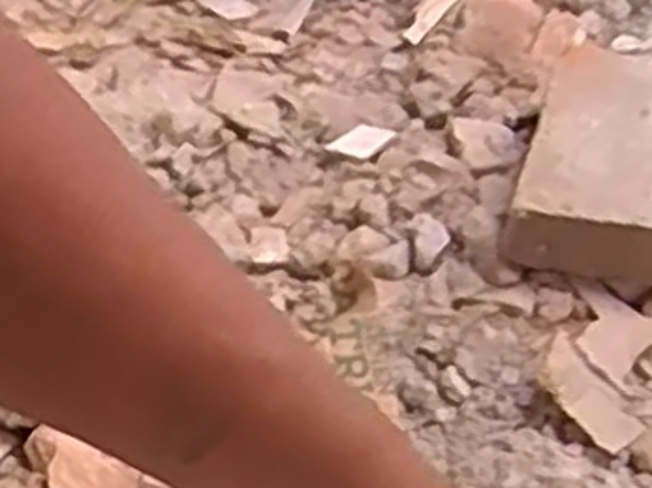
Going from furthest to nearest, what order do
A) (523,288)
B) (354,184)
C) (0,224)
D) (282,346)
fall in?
1. (354,184)
2. (523,288)
3. (282,346)
4. (0,224)

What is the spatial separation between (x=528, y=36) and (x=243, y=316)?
1205 millimetres

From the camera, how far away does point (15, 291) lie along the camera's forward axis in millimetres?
322

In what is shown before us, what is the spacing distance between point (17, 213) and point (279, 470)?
0.353 feet

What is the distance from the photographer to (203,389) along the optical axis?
0.340m

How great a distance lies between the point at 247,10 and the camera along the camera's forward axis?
163.5 centimetres

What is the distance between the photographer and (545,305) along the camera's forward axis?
1.209 meters

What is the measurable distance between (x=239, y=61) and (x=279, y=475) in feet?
4.139

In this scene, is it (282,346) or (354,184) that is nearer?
(282,346)

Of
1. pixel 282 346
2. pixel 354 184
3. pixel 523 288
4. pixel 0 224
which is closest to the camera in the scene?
pixel 0 224

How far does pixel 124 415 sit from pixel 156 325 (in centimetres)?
3.1

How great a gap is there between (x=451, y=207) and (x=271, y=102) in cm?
31.5

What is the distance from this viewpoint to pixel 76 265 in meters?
0.321

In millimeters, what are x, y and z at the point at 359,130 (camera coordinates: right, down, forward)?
(40, -135, 1432)

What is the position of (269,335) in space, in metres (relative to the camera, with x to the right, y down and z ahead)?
(-0.017, 0.027, 0.355)

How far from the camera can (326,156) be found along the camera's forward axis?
142.0 centimetres

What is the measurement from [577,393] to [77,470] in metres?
0.485

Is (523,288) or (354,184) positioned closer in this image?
(523,288)

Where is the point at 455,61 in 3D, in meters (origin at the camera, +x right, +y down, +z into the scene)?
(0.162, -0.228, 1.513)

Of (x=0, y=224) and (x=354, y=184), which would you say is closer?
(x=0, y=224)

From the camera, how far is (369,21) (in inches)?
62.39

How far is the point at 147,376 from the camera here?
0.337m

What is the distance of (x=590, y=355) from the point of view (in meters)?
1.142
